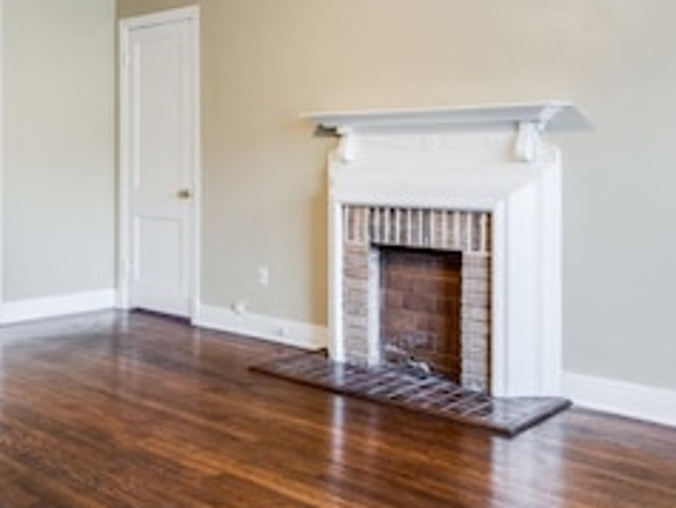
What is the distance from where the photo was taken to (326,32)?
4.96 metres

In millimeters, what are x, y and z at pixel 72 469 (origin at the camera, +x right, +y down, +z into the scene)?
(-1048, 827, 3194)

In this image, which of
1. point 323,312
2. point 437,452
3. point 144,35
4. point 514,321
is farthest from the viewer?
point 144,35

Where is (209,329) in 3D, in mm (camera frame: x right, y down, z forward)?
(-929, 512, 5752)

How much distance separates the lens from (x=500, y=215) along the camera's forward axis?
409 centimetres

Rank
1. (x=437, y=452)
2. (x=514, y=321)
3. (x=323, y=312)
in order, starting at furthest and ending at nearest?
1. (x=323, y=312)
2. (x=514, y=321)
3. (x=437, y=452)

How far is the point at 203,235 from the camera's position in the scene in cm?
580

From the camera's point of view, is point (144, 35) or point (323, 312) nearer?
point (323, 312)

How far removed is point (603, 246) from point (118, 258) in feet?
12.8

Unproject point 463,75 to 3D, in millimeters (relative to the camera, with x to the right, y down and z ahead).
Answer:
(673, -990, 4391)

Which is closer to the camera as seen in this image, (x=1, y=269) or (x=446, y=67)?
(x=446, y=67)

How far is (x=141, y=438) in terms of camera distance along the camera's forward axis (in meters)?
3.57

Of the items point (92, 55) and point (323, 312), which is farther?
point (92, 55)

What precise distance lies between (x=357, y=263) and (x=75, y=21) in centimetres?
312

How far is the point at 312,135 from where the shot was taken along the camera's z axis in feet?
16.8

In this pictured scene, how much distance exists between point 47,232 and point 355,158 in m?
2.68

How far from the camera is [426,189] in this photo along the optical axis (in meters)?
4.36

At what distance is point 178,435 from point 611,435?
1901mm

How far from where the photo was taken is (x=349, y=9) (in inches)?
190

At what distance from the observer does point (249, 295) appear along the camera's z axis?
5.56m

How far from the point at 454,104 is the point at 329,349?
1.63 metres

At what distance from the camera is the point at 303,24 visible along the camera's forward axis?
5071 mm

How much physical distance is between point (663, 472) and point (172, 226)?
12.6ft
